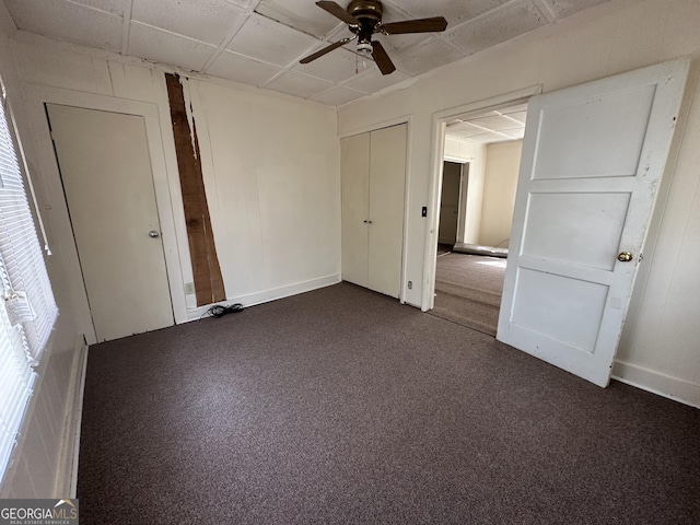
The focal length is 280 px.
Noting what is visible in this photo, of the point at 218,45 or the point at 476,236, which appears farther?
the point at 476,236

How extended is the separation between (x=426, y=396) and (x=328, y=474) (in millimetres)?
803

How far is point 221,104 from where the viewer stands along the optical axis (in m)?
2.89

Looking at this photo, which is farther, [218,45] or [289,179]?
[289,179]

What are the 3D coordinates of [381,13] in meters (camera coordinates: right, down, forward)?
(0.20, -1.58, 1.80)

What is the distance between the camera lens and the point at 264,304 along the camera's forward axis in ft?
11.4

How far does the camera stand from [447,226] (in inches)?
276

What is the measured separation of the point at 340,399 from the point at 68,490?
4.36 ft

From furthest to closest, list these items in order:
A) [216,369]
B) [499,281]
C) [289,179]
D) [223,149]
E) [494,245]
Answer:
[494,245]
[499,281]
[289,179]
[223,149]
[216,369]

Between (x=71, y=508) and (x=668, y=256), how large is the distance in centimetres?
330

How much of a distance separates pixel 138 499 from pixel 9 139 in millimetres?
1861

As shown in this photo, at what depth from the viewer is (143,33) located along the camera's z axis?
6.70ft

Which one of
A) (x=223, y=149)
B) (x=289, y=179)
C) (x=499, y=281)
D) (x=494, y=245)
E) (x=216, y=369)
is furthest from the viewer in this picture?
(x=494, y=245)

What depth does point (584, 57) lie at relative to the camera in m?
1.90

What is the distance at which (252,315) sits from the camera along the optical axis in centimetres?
315

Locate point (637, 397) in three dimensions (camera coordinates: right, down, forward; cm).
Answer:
(187, 88, 185)

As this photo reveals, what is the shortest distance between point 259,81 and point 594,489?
387 centimetres

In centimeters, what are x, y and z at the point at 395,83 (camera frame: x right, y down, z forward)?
(48, -188, 298)

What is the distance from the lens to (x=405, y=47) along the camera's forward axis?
226 centimetres

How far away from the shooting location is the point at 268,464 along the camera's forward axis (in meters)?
1.42

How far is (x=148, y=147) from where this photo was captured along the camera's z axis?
2.56 meters

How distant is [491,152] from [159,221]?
21.3ft
